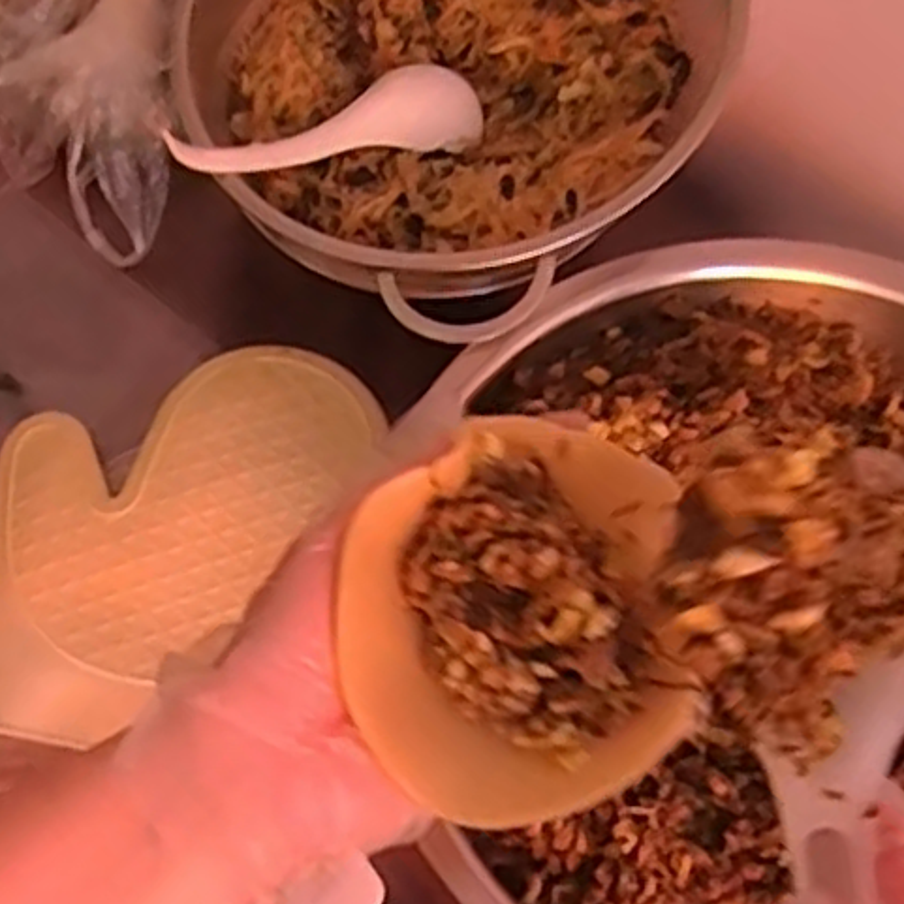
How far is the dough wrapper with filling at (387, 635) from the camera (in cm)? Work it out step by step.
Opposite edges: (514, 416), (514, 827)
Physical size across the view ≈ 12.5 cm
Apparent size = 827 - 416 = 411 px
Focal length ≈ 1110 px
Distance = focal length · physical size / apparent size = 1110 · 12.5 / 411 = 33.8 cm
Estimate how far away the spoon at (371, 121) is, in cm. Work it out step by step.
Opposite edges: (161, 135), (480, 102)
Physical size across the view ≈ 14.9 cm
Apparent size = √((480 - 161)² + (135 - 102)²) = 321 px
Distance = focal length · physical size / apparent size = 1110 · 14.9 / 321 = 51.5 cm
